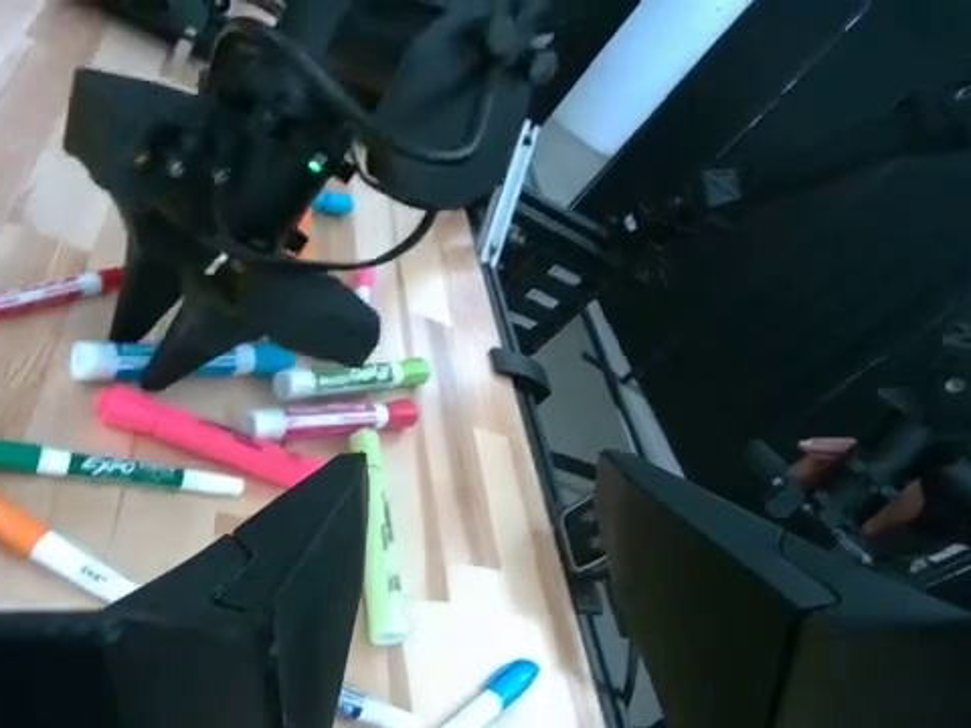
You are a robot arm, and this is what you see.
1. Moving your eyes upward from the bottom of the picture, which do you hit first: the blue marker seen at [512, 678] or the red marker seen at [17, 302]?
the blue marker
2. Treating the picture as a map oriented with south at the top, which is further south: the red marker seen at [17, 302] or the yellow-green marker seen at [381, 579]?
the red marker
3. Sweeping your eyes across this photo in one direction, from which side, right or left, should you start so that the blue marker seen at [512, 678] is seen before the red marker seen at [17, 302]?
right
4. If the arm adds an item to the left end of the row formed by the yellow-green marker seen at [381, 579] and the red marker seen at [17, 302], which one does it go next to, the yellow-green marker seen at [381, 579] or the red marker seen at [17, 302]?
the red marker
